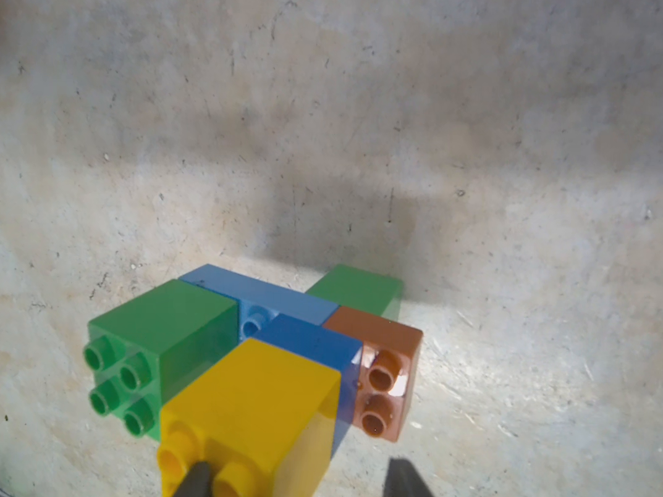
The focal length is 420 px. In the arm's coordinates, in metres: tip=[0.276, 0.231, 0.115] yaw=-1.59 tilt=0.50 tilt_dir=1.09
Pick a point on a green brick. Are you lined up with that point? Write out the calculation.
Green brick: pixel (361, 290)
Going straight down, the gripper lands at: (309, 469)
Offset right in the picture ≈ -0.017 m (as if seen from straight overhead; perspective puts the point's pixel right of the landing spot)
Offset up in the picture ≈ 0.009 m
Picture right, in the arm's axes = (cos(yaw), sin(yaw)) = (cos(-1.59), sin(-1.59)) = (-0.019, -1.000)
Picture up, in the arm's axes = (-sin(yaw), cos(yaw)) = (1.000, -0.019)
Move = offset right · picture right + offset up · picture up = -0.017 · (-0.019, -1.000) + 0.009 · (1.000, -0.019) = (0.009, 0.017) m
Target = tip + move = (0.276, 0.231) + (0.009, 0.017) = (0.285, 0.248) m
Distance to move = √(0.009² + 0.017²) = 0.019 m
Lined up (within 0.02 m)? 0.019 < 0.02, so yes
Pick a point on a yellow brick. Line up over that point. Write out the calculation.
Yellow brick: pixel (249, 421)
Going straight down, the gripper lands at: (309, 469)
Offset right in the picture ≈ -0.010 m
Offset up in the picture ≈ 0.015 m
Picture right, in the arm's axes = (cos(yaw), sin(yaw)) = (cos(-1.59), sin(-1.59)) = (-0.019, -1.000)
Picture up, in the arm's axes = (-sin(yaw), cos(yaw)) = (1.000, -0.019)
Move = offset right · picture right + offset up · picture up = -0.010 · (-0.019, -1.000) + 0.015 · (1.000, -0.019) = (0.015, 0.010) m
Target = tip + move = (0.276, 0.231) + (0.015, 0.010) = (0.291, 0.241) m
Distance to move = √(0.015² + 0.010²) = 0.018 m
Lined up to begin with (within 0.02 m)? 0.018 < 0.02, so yes
